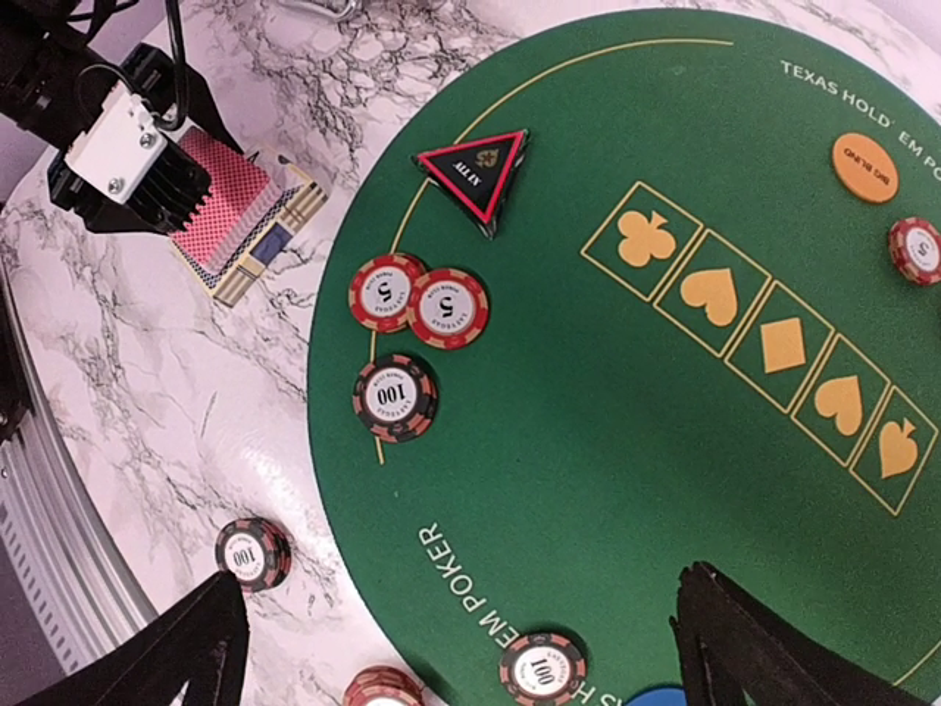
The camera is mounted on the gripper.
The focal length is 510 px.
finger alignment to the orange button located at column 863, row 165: Right: 247 millimetres, then up: 89 millimetres
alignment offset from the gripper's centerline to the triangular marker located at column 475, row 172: Right: 9 millimetres, then up: 58 millimetres
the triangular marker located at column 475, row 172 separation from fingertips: 222 millimetres
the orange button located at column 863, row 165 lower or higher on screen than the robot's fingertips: Higher
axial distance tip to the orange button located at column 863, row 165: 189 millimetres
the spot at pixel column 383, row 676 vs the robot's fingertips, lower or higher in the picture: Lower
